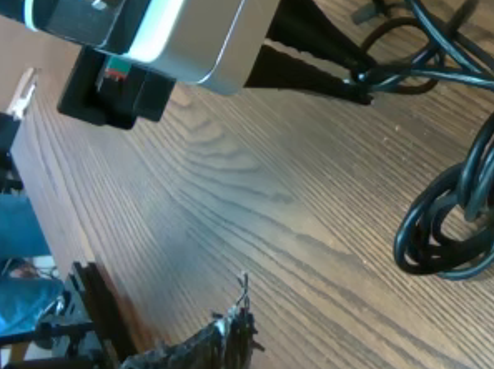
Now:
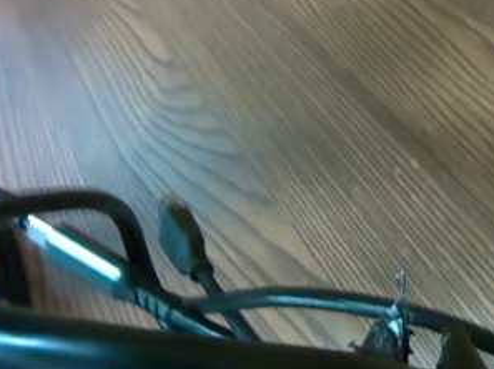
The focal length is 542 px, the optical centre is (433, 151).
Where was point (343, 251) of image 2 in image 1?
[356, 223]
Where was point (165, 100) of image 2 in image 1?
[193, 138]
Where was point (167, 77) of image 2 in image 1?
[191, 118]
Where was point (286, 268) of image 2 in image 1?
[315, 252]
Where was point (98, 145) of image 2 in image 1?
[152, 193]
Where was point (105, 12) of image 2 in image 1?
hidden
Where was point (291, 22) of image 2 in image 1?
hidden
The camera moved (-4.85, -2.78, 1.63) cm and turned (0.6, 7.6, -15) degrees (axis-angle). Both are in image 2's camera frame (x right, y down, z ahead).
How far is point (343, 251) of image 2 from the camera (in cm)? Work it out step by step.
In image 1: (356, 223)
Lens distortion: small
Corrected for the turn = (356, 223) rotated by (-0.6, -7.6, 15) degrees = (264, 198)
Disparity in x = 264 - 343 = -79 px
Pixels from centre = 264 - 433 = -169 px
Depth = (focal length * move right - pixels from centre * move ahead) / disparity = (542 * (-4.85) - (-169) * 1.63) / (-79) = (-2628.7 - (-275.47)) / (-79) = -2353.23 / (-79) = 29.8 cm
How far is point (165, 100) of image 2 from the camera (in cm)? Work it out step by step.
In image 1: (193, 138)
Lens distortion: small
Corrected for the turn = (193, 138) rotated by (-0.6, -7.6, 15) degrees = (114, 67)
Disparity in x = 114 - 165 = -51 px
Pixels from centre = 114 - 433 = -319 px
Depth = (focal length * move right - pixels from centre * move ahead) / disparity = (542 * (-4.85) - (-319) * 1.63) / (-51) = (-2628.7 - (-519.97)) / (-51) = -2108.73 / (-51) = 41.3 cm
